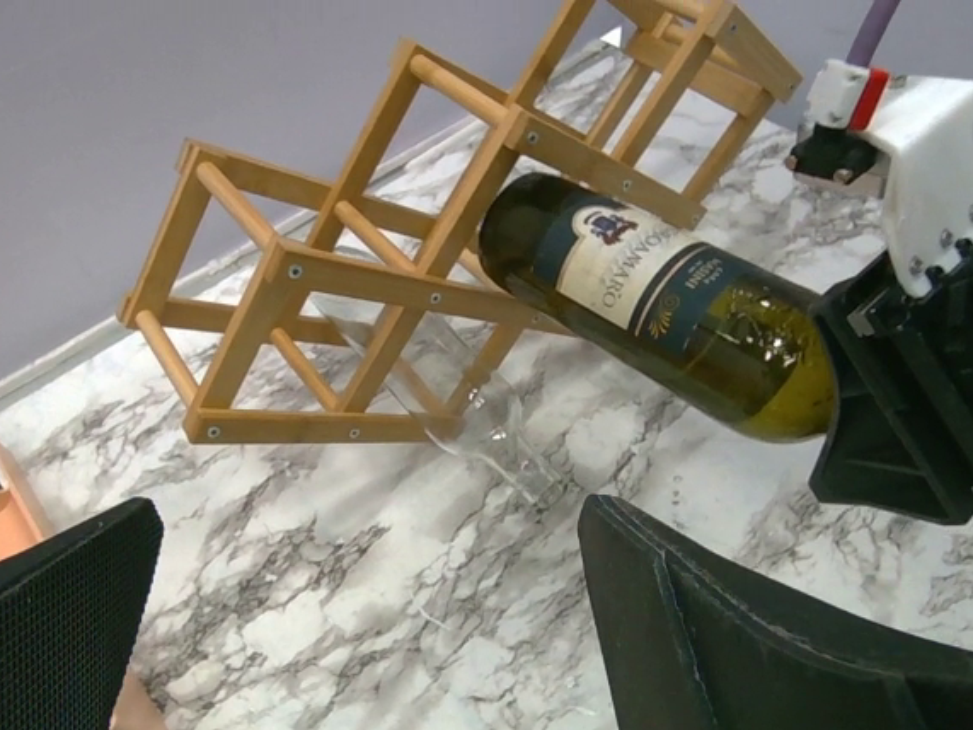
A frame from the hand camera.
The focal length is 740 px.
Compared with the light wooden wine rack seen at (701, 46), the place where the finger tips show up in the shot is lower.
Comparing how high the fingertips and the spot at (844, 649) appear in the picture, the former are higher.
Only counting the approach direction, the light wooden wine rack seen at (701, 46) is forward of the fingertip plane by 36.7 cm.
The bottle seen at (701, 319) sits 34.3 cm from the camera.
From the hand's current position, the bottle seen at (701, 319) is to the right.
